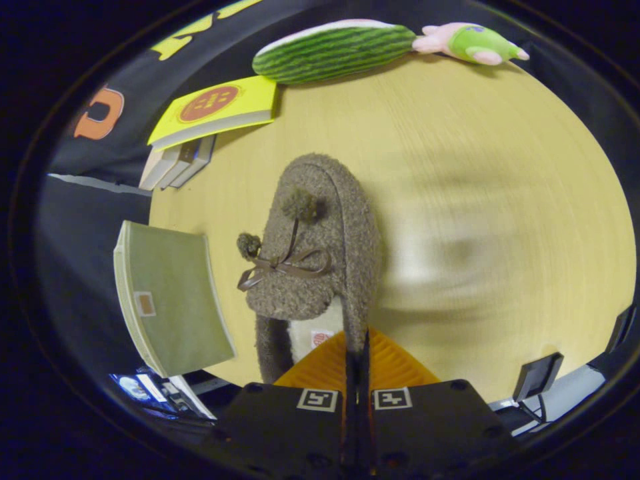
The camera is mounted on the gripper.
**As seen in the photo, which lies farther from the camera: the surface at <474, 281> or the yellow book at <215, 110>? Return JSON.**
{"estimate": "yellow book at <215, 110>"}

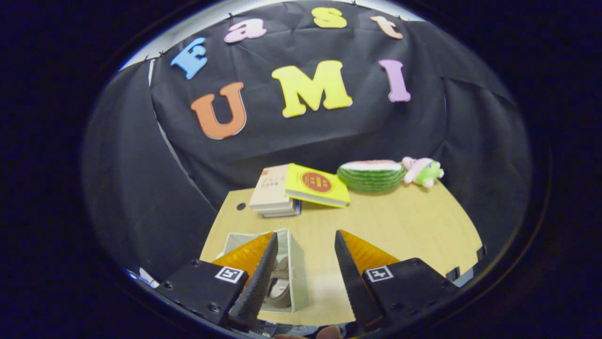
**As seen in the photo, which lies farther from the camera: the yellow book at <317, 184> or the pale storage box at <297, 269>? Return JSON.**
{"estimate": "yellow book"}

